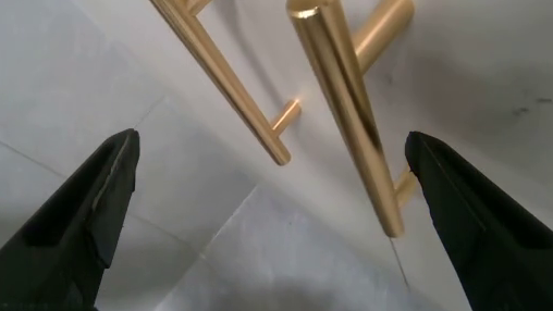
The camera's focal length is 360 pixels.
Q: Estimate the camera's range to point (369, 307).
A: 67.4 cm
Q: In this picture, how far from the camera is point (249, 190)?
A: 84.5 cm
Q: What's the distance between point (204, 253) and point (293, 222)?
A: 22.7 cm
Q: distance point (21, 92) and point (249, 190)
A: 51.5 cm
